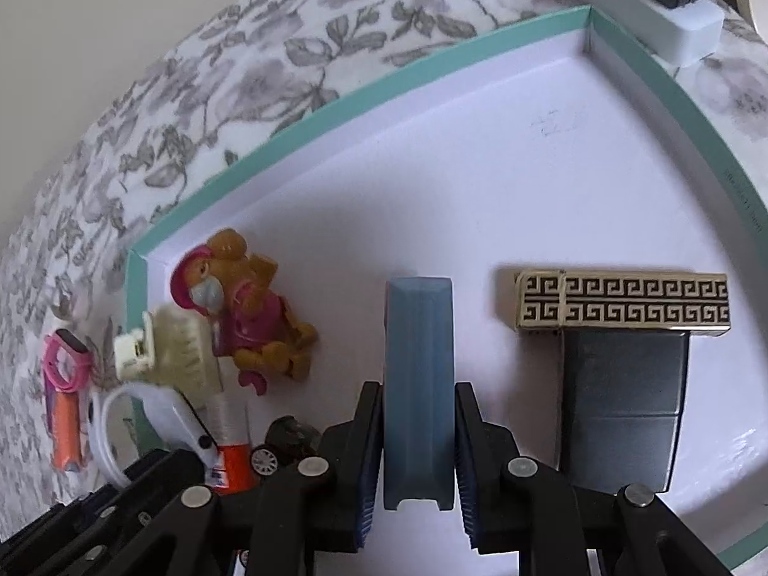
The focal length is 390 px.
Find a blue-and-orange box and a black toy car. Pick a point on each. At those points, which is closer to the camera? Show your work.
Blue-and-orange box: pixel (417, 384), depth ≈ 10.0 cm
Black toy car: pixel (285, 445), depth ≈ 12.4 cm
Compare the depths: 10.0 < 12.4
Closer to the camera: blue-and-orange box
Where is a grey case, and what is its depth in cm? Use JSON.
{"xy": [627, 352], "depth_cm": 9.8}
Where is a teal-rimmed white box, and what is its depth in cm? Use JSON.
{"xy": [343, 111], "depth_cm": 16.4}
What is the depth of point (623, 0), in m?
0.141
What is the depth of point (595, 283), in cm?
11.8
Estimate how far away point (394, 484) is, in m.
0.093
